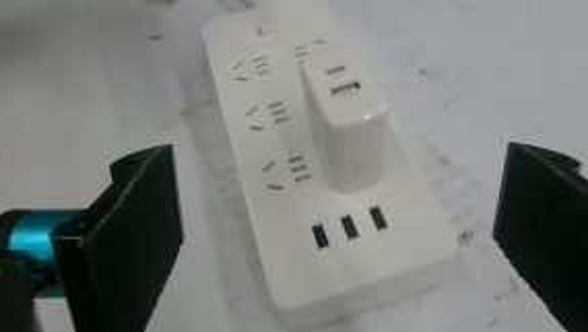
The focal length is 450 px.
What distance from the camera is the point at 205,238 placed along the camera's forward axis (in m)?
0.245

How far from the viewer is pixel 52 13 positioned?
407 mm

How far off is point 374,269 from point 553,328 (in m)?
0.087

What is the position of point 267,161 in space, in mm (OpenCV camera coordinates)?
(-14, -2, 235)

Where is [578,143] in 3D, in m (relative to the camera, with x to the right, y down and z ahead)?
(0.162, -0.013, 0.252)

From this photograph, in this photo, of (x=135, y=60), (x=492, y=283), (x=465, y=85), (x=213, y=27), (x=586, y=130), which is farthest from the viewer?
(x=135, y=60)

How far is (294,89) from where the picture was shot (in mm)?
265

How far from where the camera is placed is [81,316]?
0.074 m

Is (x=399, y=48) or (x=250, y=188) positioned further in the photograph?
(x=399, y=48)

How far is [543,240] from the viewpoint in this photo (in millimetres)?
94

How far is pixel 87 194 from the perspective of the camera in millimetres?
275

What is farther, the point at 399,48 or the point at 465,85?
the point at 399,48

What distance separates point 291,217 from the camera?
8.35 inches

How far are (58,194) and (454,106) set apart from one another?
252 millimetres

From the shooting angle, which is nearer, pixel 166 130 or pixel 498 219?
pixel 498 219

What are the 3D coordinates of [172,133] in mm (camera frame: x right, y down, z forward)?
(-80, -21, 298)

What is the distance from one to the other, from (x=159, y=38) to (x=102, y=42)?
49 mm

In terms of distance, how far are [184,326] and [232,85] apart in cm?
14.1

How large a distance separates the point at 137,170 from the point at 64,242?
0.026 metres

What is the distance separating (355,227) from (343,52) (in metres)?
0.079

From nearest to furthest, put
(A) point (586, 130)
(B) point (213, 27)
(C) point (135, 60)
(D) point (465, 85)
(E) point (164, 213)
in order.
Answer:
(E) point (164, 213) < (A) point (586, 130) < (D) point (465, 85) < (B) point (213, 27) < (C) point (135, 60)

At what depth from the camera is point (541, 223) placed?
9.5 cm

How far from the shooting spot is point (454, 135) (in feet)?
0.874
